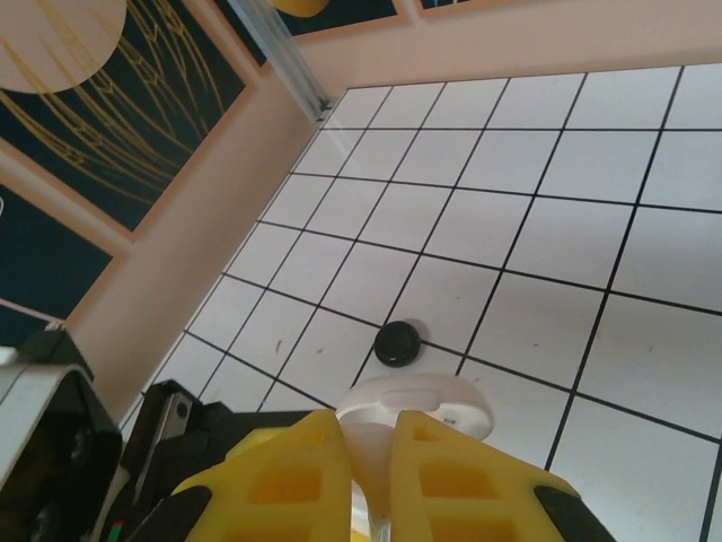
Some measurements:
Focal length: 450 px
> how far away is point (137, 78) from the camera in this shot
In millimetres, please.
Its depth is about 609 millimetres.
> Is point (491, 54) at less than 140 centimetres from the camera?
yes
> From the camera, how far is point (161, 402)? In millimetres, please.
Point (161, 402) sits about 169 millimetres away.
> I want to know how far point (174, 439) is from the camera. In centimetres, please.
Looks like 14.8 centimetres.
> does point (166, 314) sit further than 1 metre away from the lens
no
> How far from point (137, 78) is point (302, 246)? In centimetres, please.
approx 32.5 centimetres
